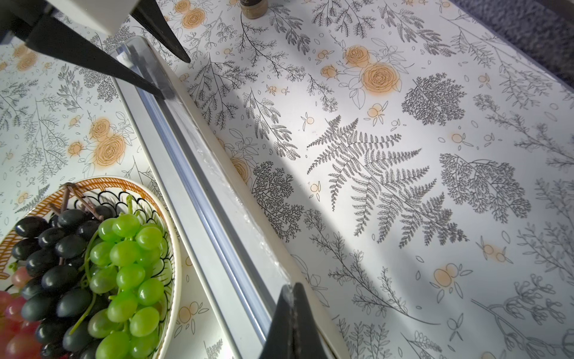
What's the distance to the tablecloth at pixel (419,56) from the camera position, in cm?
about 23.1 centimetres
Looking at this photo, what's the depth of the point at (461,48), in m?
about 0.226 metres
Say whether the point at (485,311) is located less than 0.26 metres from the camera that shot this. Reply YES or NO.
YES
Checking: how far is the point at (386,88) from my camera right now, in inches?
about 8.9 inches
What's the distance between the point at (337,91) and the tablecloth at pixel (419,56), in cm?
about 10.1 centimetres
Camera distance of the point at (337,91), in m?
about 0.234 metres
